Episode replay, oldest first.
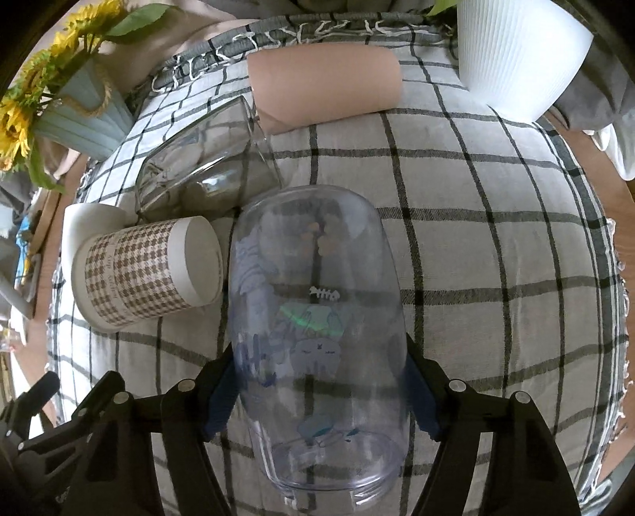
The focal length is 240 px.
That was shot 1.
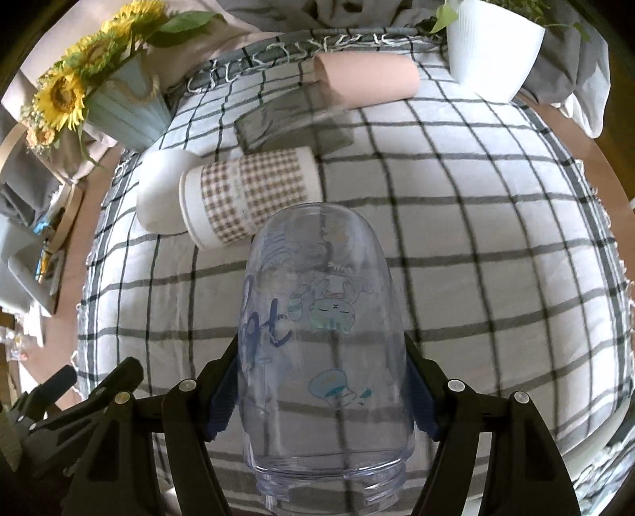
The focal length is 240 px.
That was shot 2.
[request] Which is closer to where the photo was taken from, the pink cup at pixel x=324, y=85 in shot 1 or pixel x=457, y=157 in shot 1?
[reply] the pink cup at pixel x=324, y=85 in shot 1
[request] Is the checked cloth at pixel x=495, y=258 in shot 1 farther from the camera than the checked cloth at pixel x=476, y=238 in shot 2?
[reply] no
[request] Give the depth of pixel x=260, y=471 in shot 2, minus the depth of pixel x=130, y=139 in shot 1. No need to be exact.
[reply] -177 millimetres
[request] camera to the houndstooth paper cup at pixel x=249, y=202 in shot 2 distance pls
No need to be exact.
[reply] 148 millimetres
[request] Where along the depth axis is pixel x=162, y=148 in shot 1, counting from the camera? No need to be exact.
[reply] 126 millimetres
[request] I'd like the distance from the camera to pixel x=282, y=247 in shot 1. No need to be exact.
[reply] 74 millimetres
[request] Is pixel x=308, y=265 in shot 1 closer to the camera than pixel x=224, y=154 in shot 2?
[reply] yes
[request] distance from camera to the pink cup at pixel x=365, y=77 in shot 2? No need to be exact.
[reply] 180 millimetres
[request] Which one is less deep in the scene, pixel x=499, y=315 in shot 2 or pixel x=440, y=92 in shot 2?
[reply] pixel x=499, y=315 in shot 2
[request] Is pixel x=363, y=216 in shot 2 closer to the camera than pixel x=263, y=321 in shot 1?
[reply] no
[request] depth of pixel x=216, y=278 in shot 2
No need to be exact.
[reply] 190 millimetres
